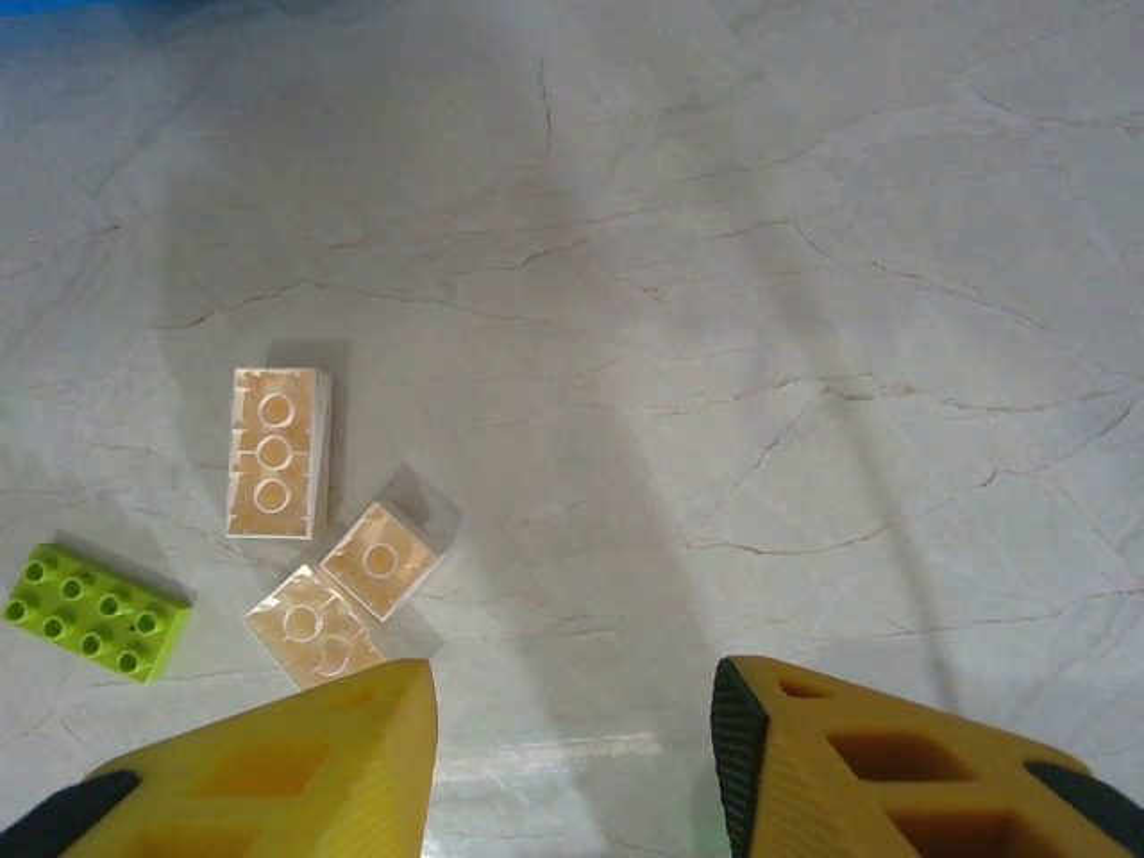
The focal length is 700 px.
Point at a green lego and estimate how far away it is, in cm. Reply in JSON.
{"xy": [97, 614], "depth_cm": 26.8}
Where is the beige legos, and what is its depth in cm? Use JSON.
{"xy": [277, 451], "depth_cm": 26.2}
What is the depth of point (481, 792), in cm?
27.1
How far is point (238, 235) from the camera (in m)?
0.289
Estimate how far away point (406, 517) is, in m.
0.265
